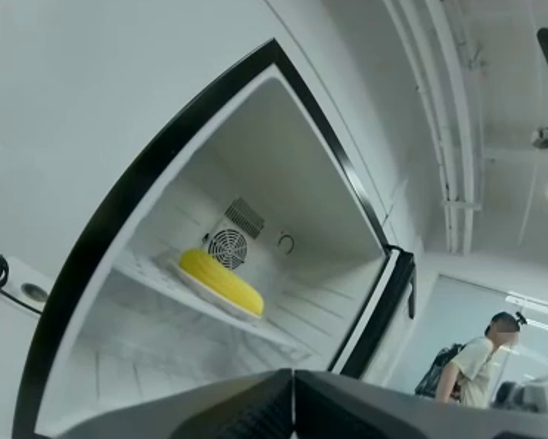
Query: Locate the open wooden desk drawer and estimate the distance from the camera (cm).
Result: I don't see any open wooden desk drawer in this image.
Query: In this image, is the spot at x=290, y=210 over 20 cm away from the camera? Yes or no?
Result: Yes.
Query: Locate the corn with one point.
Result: x=219, y=281
